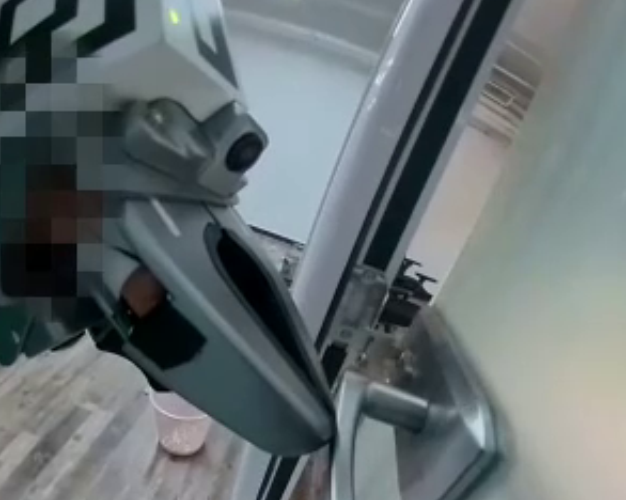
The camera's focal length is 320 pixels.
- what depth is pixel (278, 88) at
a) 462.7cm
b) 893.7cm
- a
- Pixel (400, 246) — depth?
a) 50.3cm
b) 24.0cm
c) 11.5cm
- b
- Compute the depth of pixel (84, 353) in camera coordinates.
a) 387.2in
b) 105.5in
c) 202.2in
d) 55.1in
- d
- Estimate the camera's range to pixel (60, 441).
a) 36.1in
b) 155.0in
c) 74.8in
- a
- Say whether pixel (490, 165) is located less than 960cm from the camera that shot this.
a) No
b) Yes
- b
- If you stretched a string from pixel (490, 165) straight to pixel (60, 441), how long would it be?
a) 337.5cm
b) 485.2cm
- b
